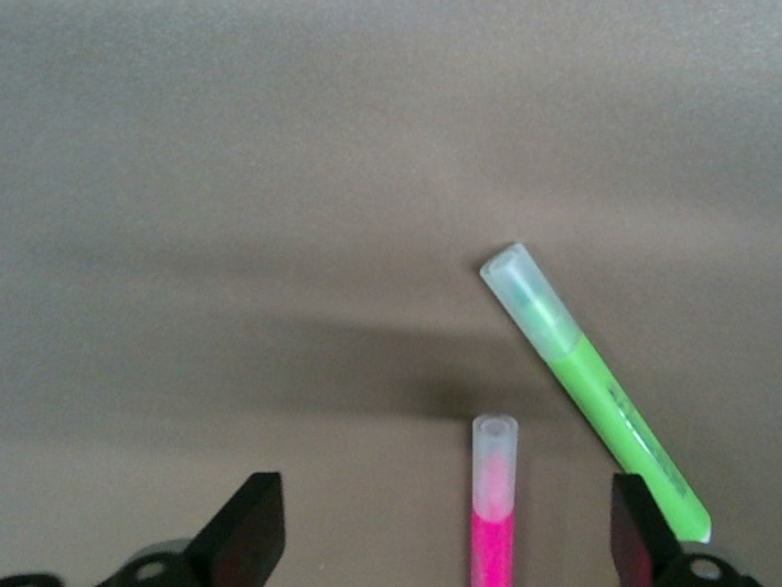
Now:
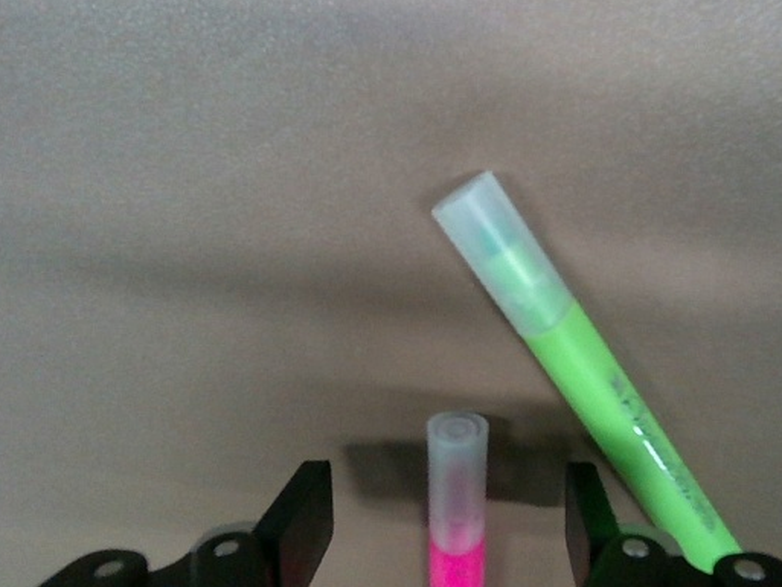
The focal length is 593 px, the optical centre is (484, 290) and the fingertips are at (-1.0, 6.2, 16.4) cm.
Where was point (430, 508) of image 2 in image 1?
[473, 486]
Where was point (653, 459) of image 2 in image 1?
[640, 445]
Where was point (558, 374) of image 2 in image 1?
[571, 386]
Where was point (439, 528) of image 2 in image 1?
[481, 502]
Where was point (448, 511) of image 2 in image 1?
[488, 489]
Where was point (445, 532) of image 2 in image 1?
[486, 506]
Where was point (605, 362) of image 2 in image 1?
[605, 375]
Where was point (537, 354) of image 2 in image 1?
[555, 372]
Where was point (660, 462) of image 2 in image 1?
[645, 446]
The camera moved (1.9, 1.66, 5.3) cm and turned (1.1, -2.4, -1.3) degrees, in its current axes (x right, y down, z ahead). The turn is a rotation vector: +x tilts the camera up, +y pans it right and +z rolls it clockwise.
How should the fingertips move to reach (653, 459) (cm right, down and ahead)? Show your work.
Match in image 1: (640, 445)
Lens distortion: small
Without the rotation = (640, 445) rotated by (-1.1, 2.4, 1.3) degrees = (664, 463)
Disparity in x = 664 - 653 = 11 px
Pixels from centre = 664 - 484 = 180 px
Depth = (focal length · move right - pixels from centre · move ahead) / disparity = (593 · 1.9 - 180 · 5.3) / 11 = (1126.7 - 954) / 11 = 172.7 / 11 = 15.7 cm
Right of the camera = (x - centre x) · depth / focal length = (653 - 484) · 15.7 / 593 = 4.5 cm
Down from the camera = (y - centre y) · depth / focal length = (459 - 290) · 15.7 / 593 = 4.5 cm
Offset = (right, down, depth) - fingertips = (4.5, 4.5, 15.7) - (-1.0, 6.2, 16.4) = (5.5, -1.7, -0.7) cm
Between the fingers? no
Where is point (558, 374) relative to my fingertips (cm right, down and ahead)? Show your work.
Match in image 1: (571, 386)
Lens distortion: small
Without the rotation = (571, 386) rotated by (-1.1, 2.4, 1.3) degrees = (595, 401)
Disparity in x = 595 - 558 = 37 px
Pixels from centre = 595 - 484 = 111 px
Depth = (focal length · move right - pixels from centre · move ahead) / disparity = (593 · 1.9 - 111 · 5.3) / 37 = (1126.7 - 588.3) / 37 = 538.4 / 37 = 14.6 cm
Right of the camera = (x - centre x) · depth / focal length = (558 - 484) · 14.6 / 593 = 1.8 cm
Down from the camera = (y - centre y) · depth / focal length = (374 - 290) · 14.6 / 593 = 2.1 cm
Offset = (right, down, depth) - fingertips = (1.8, 2.1, 14.6) - (-1.0, 6.2, 16.4) = (2.8, -4.1, -1.8) cm
Between the fingers? no
